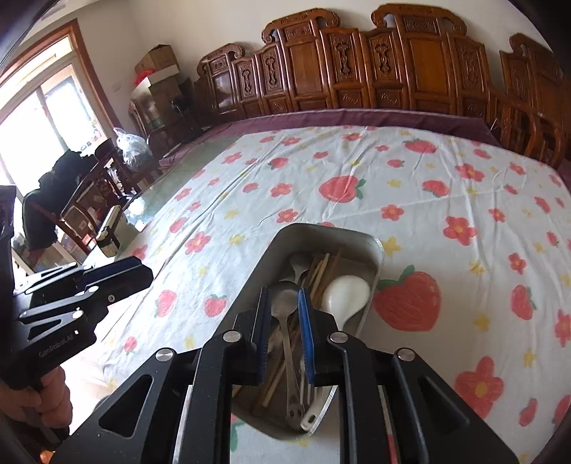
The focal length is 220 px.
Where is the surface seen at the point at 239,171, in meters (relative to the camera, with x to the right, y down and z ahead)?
(-0.111, -0.174, 0.528)

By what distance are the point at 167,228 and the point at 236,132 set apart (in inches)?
38.30

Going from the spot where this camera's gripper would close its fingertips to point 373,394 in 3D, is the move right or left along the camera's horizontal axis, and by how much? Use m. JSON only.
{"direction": "right", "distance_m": 0.025}

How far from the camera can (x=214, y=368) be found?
2.38 inches

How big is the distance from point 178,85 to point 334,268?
2.083m

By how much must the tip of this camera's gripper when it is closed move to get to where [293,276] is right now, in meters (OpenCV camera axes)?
(0.010, 0.007, 0.136)

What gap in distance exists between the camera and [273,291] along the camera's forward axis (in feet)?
0.809

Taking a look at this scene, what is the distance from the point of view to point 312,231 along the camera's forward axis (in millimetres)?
255

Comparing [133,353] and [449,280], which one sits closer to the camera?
[449,280]

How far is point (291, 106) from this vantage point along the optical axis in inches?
47.24

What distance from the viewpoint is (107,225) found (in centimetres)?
45.4

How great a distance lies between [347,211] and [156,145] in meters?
1.652

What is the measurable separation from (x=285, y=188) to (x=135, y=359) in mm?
400

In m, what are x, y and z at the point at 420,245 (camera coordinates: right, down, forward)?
(0.176, 0.006, 0.246)

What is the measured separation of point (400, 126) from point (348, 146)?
0.487 m

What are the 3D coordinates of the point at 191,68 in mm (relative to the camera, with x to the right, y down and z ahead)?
(-809, -1497, 1346)

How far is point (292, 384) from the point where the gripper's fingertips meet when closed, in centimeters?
11.7

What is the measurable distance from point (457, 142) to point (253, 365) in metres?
0.608

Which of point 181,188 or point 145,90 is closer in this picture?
point 181,188

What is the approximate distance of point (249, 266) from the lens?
0.306m

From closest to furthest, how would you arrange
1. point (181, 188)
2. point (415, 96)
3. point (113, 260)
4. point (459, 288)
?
point (459, 288) < point (113, 260) < point (181, 188) < point (415, 96)

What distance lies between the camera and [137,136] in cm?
136.7

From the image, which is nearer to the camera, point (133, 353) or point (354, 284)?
point (354, 284)

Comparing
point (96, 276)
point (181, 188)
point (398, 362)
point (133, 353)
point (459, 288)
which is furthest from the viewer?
point (181, 188)

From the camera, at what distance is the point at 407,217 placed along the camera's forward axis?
11.11 inches

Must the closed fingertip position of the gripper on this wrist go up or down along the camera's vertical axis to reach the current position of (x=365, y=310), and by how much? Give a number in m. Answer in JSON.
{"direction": "down", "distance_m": 0.021}

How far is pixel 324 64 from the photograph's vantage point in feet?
3.048
